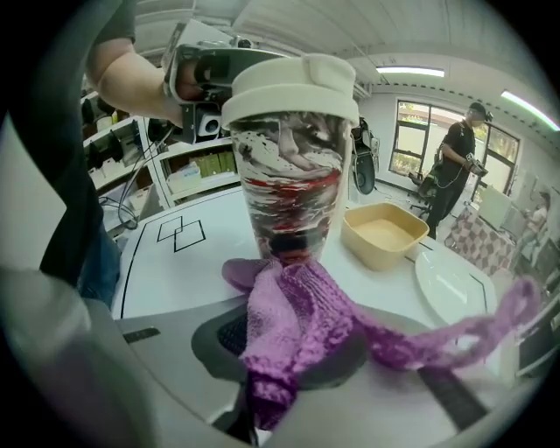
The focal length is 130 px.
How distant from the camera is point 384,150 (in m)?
3.246

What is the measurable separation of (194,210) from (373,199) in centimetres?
312.6

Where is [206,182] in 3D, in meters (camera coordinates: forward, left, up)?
(1.461, 0.897, 0.525)

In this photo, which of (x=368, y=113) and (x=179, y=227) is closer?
(x=179, y=227)

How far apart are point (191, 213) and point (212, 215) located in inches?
3.28

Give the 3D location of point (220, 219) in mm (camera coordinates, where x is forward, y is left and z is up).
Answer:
(320, 154, 16)

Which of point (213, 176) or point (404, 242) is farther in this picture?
point (213, 176)

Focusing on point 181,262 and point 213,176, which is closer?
point 181,262

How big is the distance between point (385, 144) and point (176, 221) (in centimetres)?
518.0

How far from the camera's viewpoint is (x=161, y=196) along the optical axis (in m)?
1.081

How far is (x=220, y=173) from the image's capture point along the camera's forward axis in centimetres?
167.5

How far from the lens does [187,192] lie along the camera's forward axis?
1321mm

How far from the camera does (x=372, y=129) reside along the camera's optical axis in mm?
3198

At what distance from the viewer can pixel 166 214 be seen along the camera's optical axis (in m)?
0.356

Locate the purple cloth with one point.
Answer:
(293, 332)

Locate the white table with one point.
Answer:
[184, 262]

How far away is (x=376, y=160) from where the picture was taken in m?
2.911

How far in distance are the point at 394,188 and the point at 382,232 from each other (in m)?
4.555

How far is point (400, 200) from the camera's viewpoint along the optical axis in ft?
8.098

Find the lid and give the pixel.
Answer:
(293, 82)

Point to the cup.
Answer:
(293,166)
